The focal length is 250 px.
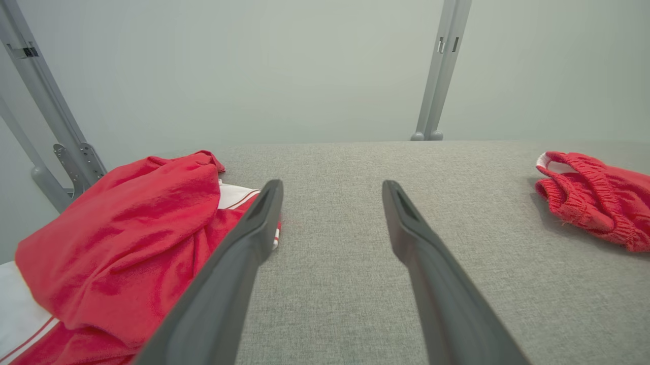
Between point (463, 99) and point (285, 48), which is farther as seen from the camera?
point (463, 99)

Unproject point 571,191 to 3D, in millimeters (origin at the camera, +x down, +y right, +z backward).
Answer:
(18, 242, -233)

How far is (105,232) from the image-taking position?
0.567ft

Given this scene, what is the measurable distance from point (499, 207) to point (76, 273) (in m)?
0.382

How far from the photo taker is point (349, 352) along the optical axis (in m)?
0.161

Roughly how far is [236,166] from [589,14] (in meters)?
0.939

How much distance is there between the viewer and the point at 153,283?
164mm

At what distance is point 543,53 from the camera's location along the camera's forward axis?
64.5 cm

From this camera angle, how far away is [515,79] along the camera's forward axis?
0.682 m

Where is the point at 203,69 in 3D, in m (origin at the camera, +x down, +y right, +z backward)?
(-0.262, -0.306, -0.612)

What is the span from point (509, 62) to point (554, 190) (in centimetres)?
57.6

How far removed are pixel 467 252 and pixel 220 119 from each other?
2.195ft

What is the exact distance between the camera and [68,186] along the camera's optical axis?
63.9 cm

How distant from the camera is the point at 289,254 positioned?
222 mm

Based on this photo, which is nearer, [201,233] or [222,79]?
[201,233]

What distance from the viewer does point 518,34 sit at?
61.4cm

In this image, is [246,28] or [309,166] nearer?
[309,166]
